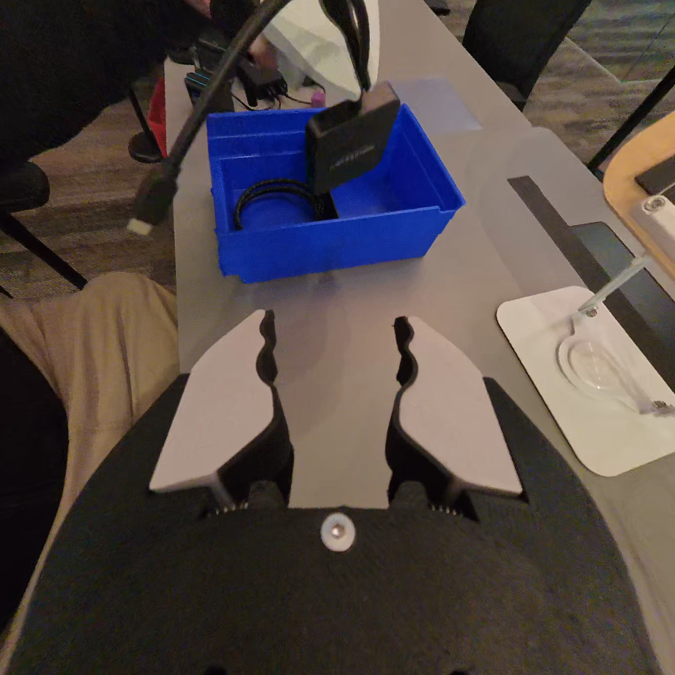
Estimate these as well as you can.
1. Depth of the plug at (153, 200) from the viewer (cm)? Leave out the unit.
11.4
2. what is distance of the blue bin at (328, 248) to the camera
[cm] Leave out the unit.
34.7
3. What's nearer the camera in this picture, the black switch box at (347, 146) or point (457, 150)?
black switch box at (347, 146)
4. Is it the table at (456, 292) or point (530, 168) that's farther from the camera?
point (530, 168)
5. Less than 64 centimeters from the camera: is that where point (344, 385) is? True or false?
true
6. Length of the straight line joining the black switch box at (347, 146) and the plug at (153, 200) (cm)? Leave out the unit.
12.2
